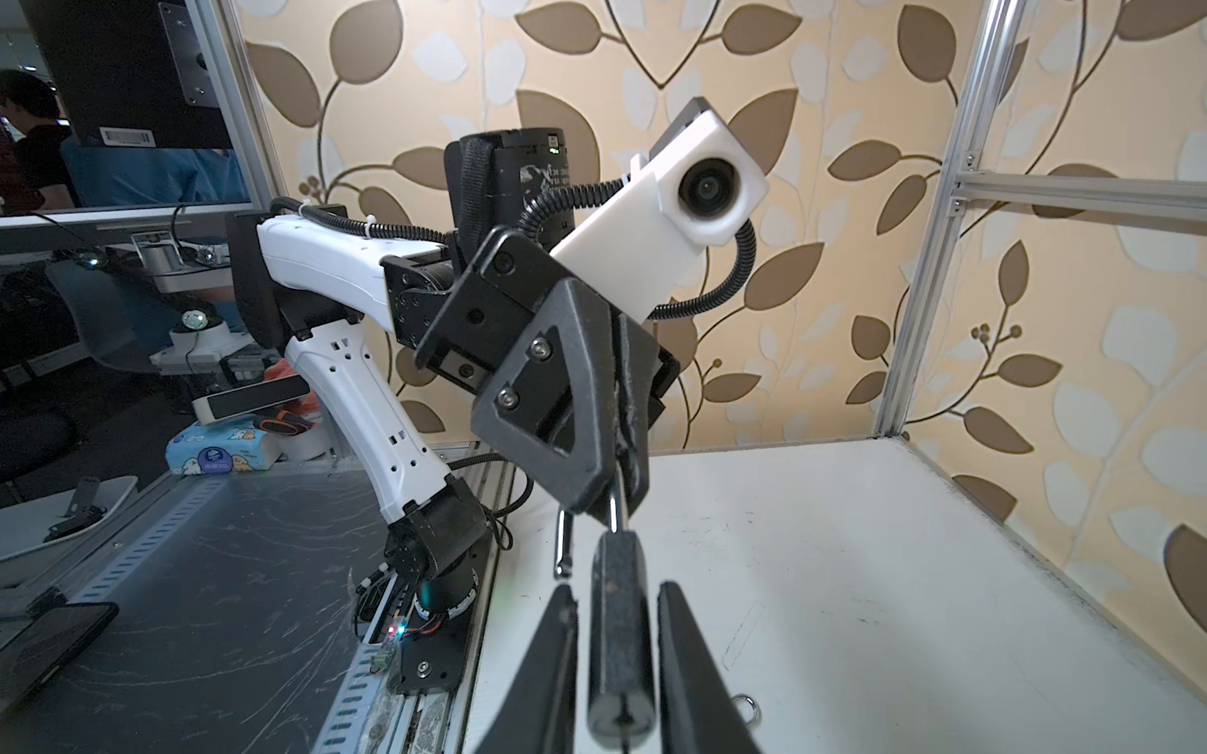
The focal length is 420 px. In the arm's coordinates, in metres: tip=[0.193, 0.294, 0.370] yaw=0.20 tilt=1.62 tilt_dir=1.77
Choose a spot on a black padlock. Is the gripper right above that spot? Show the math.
Black padlock: pixel (617, 627)
Going straight down, the gripper lands at: (614, 607)
Error right in the picture: about 0.000 m
Error up in the picture: about -0.015 m
Picture right, in the arm's axes = (cos(yaw), sin(yaw)) = (cos(0.20), sin(0.20)) = (0.980, 0.199)
Picture up, in the arm's axes = (-sin(yaw), cos(yaw)) = (-0.199, 0.980)
Move = error right * picture right + error up * picture up = 0.000 * (0.980, 0.199) + (-0.015) * (-0.199, 0.980) = (0.003, -0.015) m
Target = tip + move = (0.193, 0.294) + (0.003, -0.015) = (0.196, 0.279) m
Distance to move = sqrt(0.003^2 + (-0.015)^2) = 0.015 m
Lined up (within 0.02 m)? 0.015 < 0.02, so yes
